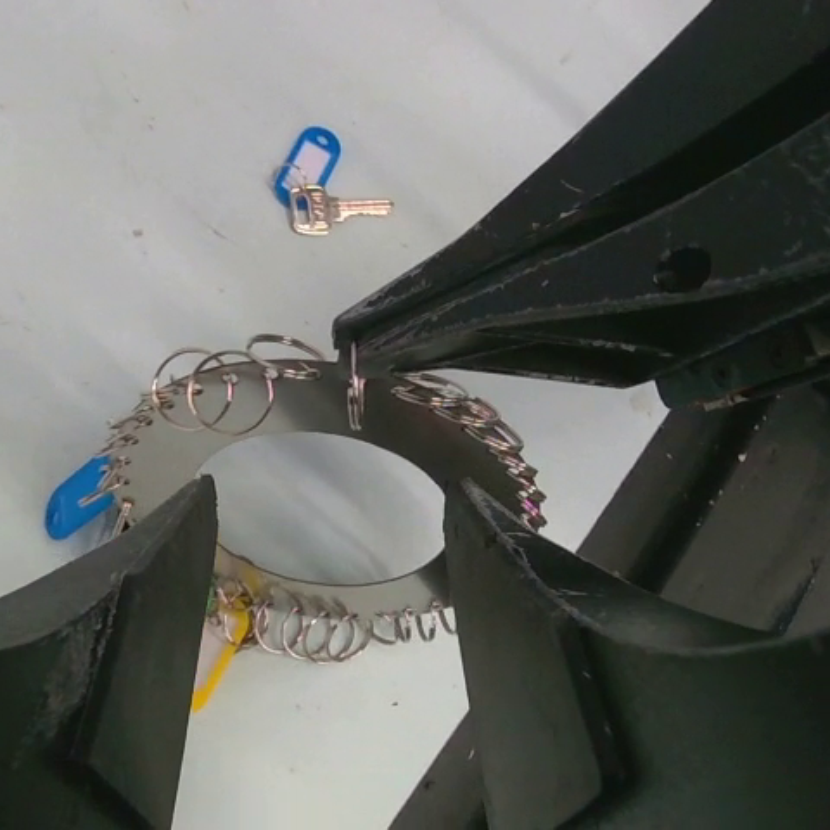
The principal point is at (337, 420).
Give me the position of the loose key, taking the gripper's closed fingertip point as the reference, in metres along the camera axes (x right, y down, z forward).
(0.003, -0.120, 0.181)
